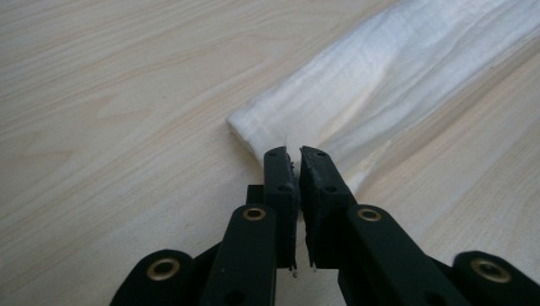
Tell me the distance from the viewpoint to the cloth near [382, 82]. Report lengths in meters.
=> 0.136 meters.
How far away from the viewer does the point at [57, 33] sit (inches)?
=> 6.9 inches.
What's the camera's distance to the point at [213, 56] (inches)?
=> 6.6 inches.
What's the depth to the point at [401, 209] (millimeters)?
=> 123 millimeters.
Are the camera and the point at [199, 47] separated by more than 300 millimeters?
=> Nope.
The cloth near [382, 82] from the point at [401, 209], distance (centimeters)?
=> 6.2 centimeters.
